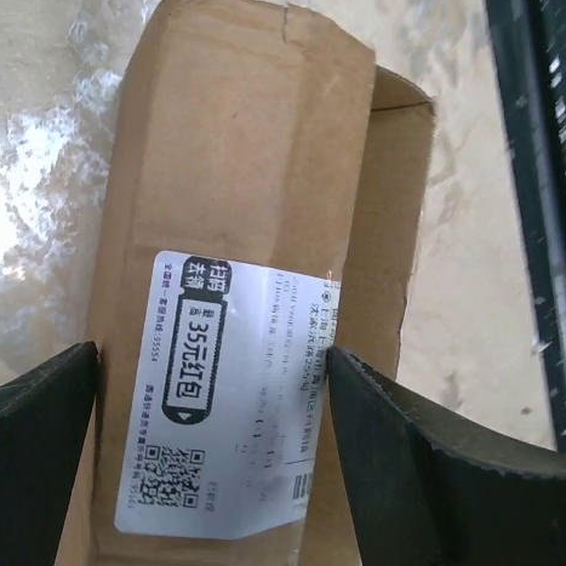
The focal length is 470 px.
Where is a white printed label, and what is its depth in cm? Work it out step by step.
Position in the image: (238, 335)
Edge pixels: (207, 537), (249, 264)
Span in pixels = √((249 - 207)² + (537 - 264)²) = 276 px
Actual span ≈ 7.6 cm
Depth = focal length × actual span / span in pixels = 470 × 7.6 / 276 = 12.9 cm
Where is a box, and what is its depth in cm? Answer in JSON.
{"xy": [251, 99], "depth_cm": 12.8}
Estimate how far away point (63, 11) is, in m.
0.184
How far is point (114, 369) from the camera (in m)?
0.125
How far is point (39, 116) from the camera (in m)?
0.182
